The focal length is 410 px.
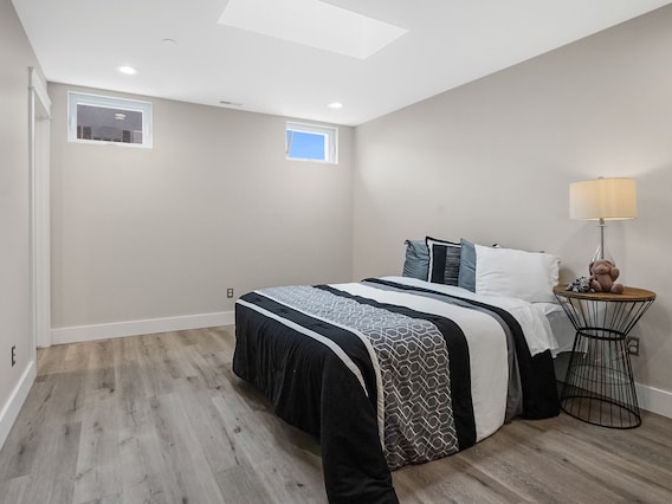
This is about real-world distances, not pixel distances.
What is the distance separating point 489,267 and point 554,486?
1.58m

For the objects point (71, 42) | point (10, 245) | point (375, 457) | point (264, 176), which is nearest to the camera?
point (375, 457)

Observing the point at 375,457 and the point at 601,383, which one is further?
the point at 601,383

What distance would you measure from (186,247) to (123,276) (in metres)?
0.70

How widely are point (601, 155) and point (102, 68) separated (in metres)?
3.99

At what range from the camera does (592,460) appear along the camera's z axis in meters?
2.12

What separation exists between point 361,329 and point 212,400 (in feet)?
4.15

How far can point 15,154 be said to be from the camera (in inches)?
98.7

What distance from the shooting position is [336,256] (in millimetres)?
5508

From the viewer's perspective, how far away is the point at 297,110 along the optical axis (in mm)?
4756

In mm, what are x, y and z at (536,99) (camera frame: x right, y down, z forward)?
(1593, -1210, 3316)

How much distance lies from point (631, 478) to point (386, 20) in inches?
112

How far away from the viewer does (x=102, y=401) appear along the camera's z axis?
8.75 feet

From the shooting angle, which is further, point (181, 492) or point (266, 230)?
point (266, 230)

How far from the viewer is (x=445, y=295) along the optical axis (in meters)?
3.05

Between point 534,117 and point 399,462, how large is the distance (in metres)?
2.81

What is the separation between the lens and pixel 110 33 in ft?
9.20

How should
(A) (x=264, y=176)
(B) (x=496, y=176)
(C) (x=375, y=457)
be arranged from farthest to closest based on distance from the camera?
(A) (x=264, y=176) > (B) (x=496, y=176) > (C) (x=375, y=457)

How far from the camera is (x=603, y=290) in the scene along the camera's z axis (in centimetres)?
258

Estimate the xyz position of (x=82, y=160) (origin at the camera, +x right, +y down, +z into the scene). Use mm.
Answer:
(-2508, -904, 3937)

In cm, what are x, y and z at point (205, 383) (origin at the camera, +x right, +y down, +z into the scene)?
(-97, 98, 300)

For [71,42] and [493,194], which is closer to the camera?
[71,42]

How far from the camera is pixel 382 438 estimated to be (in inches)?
76.5
